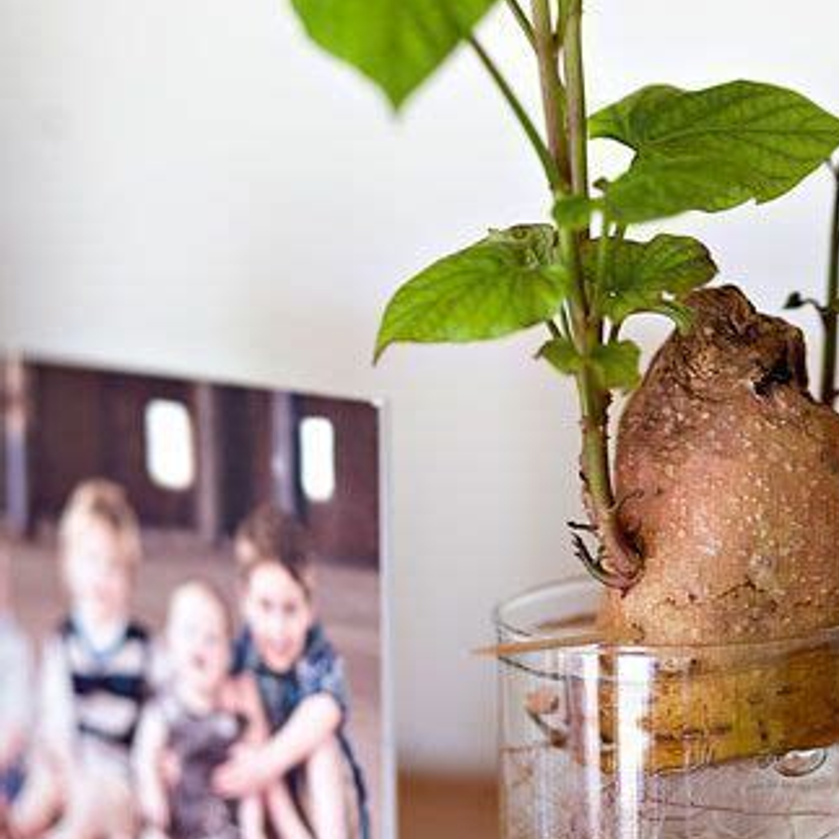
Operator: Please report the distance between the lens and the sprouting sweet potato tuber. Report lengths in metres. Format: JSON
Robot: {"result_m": 0.674}
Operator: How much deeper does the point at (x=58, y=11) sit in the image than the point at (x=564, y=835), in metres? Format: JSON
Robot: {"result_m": 0.240}
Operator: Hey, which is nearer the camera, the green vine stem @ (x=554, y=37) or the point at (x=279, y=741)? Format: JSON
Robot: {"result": "green vine stem @ (x=554, y=37)"}
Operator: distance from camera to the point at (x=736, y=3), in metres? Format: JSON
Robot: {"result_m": 0.868}
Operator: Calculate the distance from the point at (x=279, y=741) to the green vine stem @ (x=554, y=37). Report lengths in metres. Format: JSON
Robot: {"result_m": 0.193}
